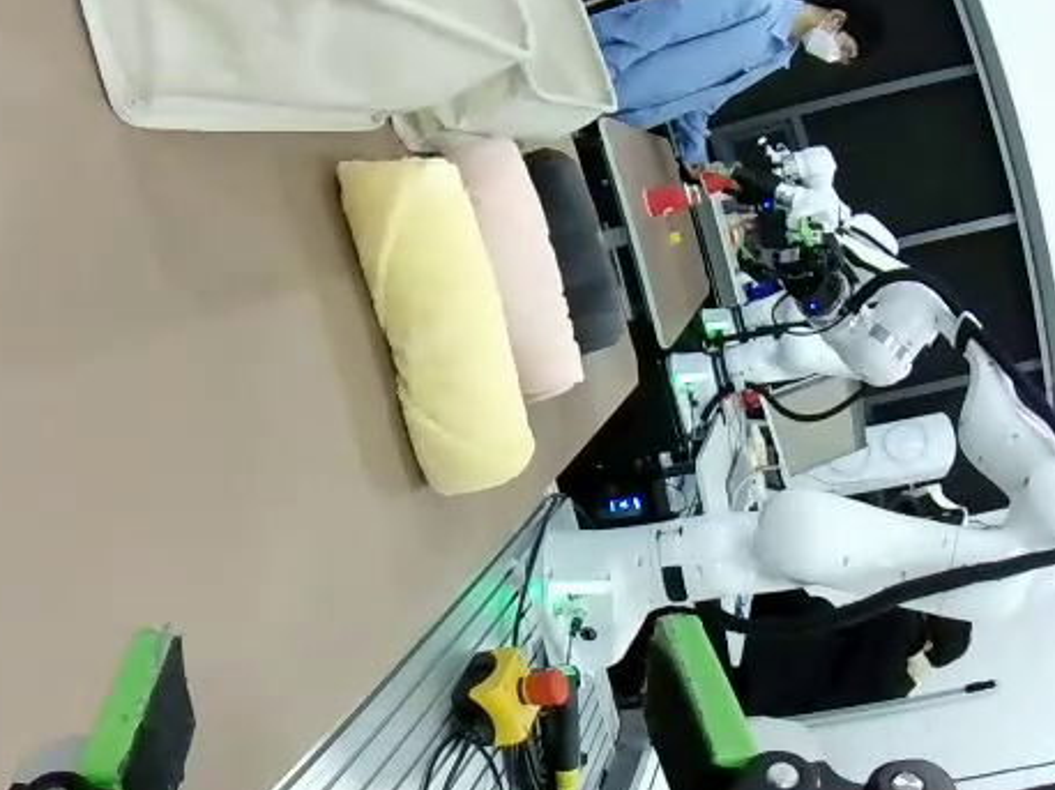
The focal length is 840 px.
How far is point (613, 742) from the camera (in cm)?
120.1
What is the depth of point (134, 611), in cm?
32.4
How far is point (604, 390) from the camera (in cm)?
98.5
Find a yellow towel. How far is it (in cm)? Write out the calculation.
Location: (411, 215)
Opposite edges: (396, 163), (489, 486)
Apparent span = √((489 - 396)² + (486 - 163)²) = 336 px
Physical span ≈ 20.7 cm
Distance from the camera = focal length × physical span / apparent span = 840 × 20.7 / 336 = 51.8 cm
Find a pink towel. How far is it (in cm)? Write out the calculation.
Location: (496, 180)
Opposite edges: (482, 141), (561, 391)
Apparent span = √((561 - 482)² + (391 - 141)²) = 262 px
Physical span ≈ 21.0 cm
Distance from the camera = focal length × physical span / apparent span = 840 × 21.0 / 262 = 67.3 cm
